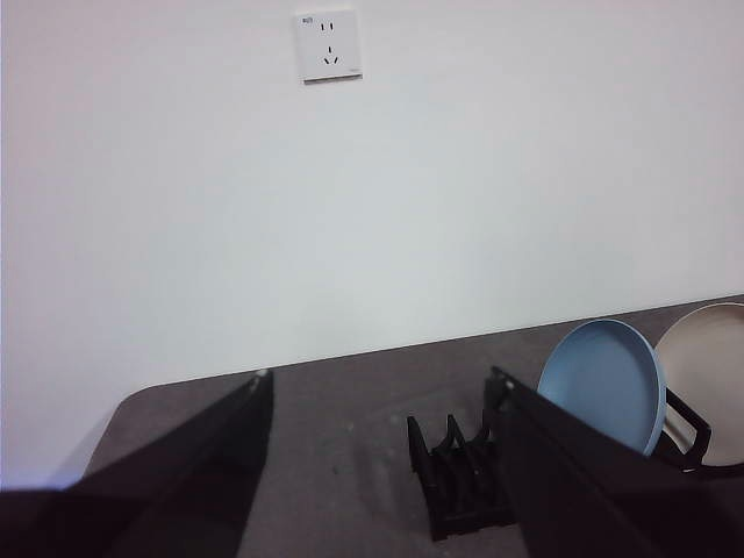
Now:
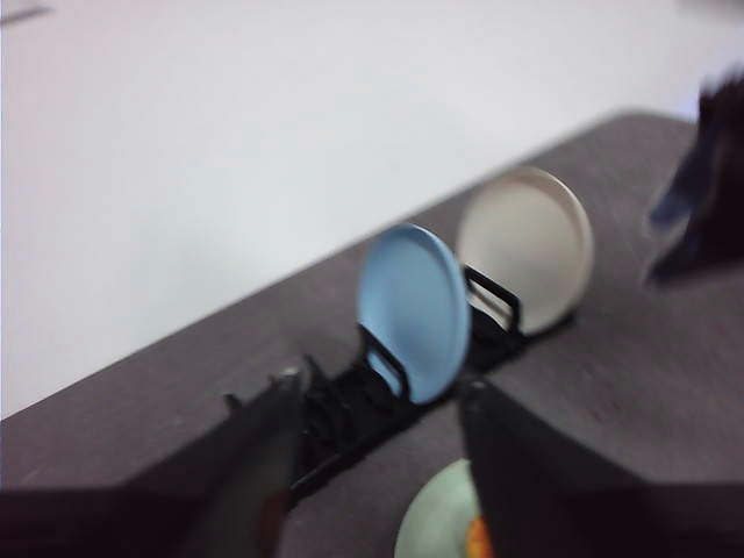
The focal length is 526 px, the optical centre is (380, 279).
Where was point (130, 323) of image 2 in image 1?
[327, 333]
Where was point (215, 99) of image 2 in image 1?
[462, 174]
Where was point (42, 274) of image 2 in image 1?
[283, 272]
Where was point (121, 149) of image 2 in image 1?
[377, 194]
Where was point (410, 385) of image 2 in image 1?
hidden
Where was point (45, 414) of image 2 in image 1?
[241, 383]
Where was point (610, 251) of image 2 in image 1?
out of view
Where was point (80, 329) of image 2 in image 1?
[291, 325]
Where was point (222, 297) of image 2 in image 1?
[404, 337]
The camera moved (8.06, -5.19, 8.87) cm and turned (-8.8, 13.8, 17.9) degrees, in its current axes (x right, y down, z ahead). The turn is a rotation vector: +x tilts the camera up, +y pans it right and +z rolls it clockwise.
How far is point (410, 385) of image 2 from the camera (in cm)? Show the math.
Same point in image 1: hidden, so can't triangulate
Depth by eye ~ 58.9 cm
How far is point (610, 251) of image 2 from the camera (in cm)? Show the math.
Same point in image 1: out of view, so can't triangulate
Depth by eye ~ 72.5 cm
